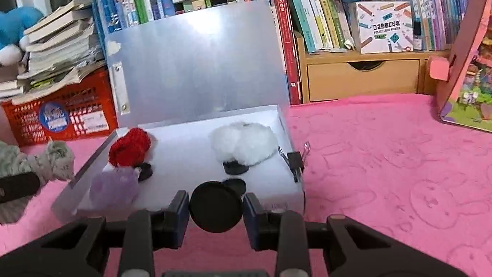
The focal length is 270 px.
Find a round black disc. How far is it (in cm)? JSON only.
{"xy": [215, 206], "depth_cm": 13.1}
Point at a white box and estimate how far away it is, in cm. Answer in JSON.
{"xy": [381, 26], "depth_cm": 39.9}
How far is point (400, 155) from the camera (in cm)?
30.0
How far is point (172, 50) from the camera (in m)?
0.47
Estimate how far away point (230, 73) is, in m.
0.47
